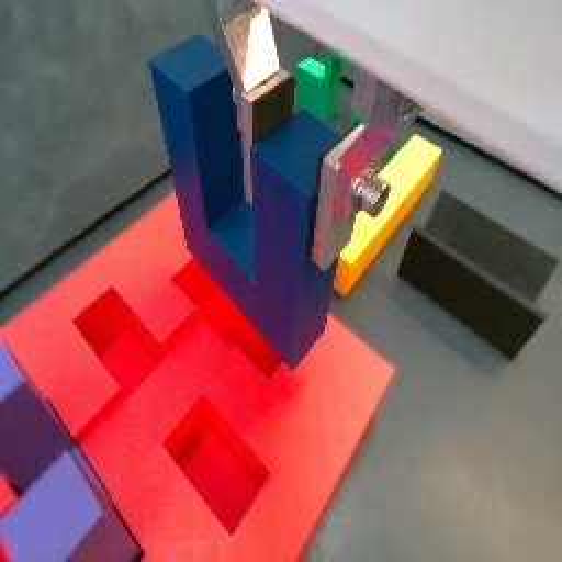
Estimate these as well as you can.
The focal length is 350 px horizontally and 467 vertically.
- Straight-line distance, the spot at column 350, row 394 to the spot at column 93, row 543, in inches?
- It comes to 6.2 in.
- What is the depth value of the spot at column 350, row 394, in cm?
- It's 23.1 cm away.
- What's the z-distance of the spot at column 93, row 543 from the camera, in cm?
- Maybe 14.2 cm.
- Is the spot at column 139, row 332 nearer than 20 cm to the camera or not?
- No.
